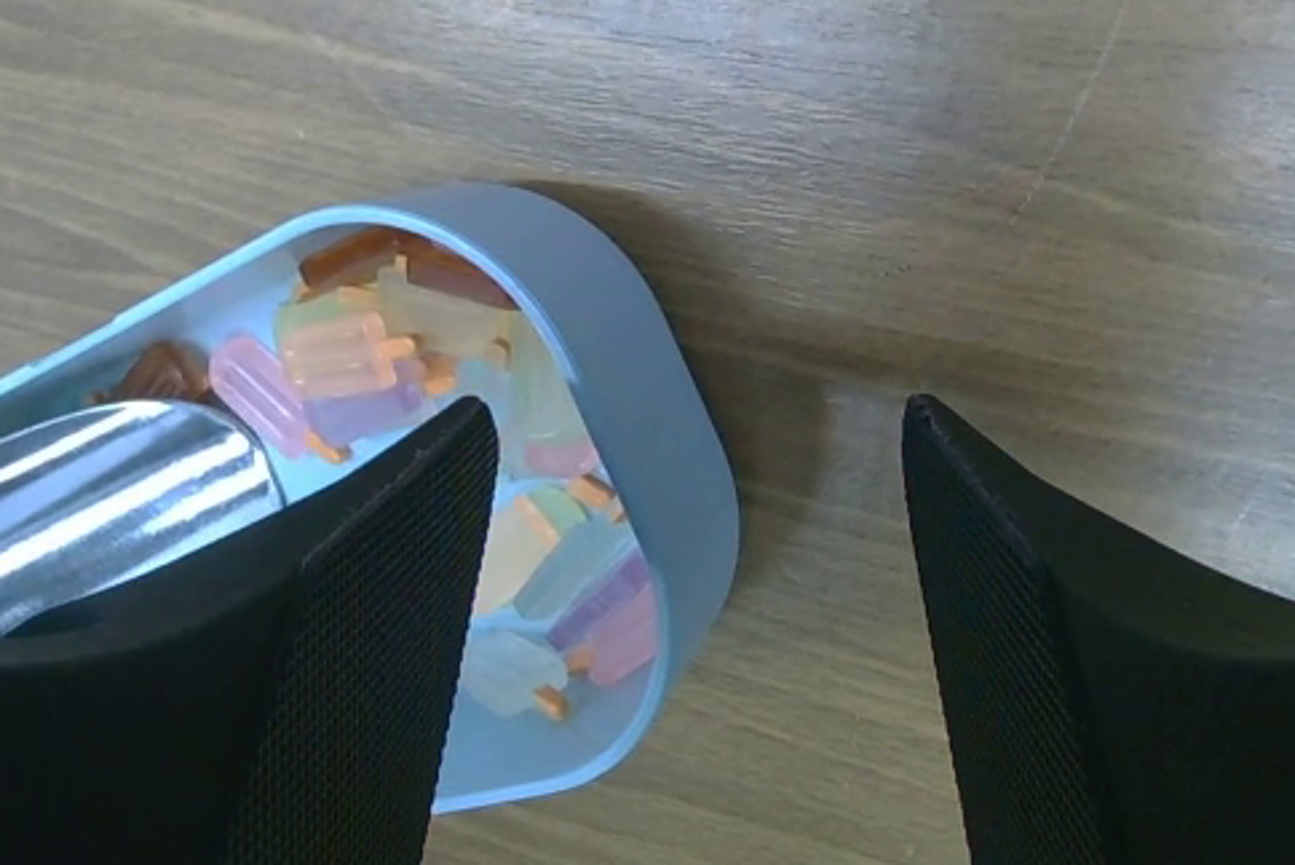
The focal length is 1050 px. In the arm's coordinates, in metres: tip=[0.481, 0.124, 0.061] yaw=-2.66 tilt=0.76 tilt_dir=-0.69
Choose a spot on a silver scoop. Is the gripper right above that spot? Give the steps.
Silver scoop: pixel (81, 502)
Where the gripper would land: (783, 350)
Error right in the picture: about -0.146 m
Error up in the picture: about -0.038 m
Picture right, in the arm's axes = (cos(yaw), sin(yaw)) = (cos(-2.66), sin(-2.66)) = (-0.886, -0.463)
Picture up, in the arm's axes = (-sin(yaw), cos(yaw)) = (0.463, -0.886)
Move = error right * picture right + error up * picture up = -0.146 * (-0.886, -0.463) + (-0.038) * (0.463, -0.886) = (0.112, 0.101) m
Goal = tip + move = (0.481, 0.124) + (0.112, 0.101) = (0.593, 0.225) m
Distance to move = sqrt(0.112^2 + 0.101^2) = 0.151 m
Lined up (within 0.02 m)? 0.151 >= 0.02, so no
